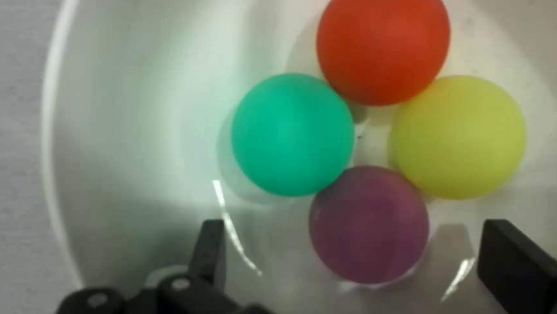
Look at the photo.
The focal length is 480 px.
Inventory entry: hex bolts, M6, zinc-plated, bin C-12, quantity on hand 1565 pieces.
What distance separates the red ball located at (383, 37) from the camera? 13.7 cm
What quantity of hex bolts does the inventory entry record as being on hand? The entry records 1565 pieces on hand.
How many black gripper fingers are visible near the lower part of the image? Two black gripper fingers are visible.
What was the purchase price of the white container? The purchase price of the white container cannot be determined from the photograph.
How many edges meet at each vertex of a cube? Three edges meet at each vertex of a cube.
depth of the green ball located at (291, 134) 14.2 cm
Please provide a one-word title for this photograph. Balls
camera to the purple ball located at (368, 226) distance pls 15.4 cm
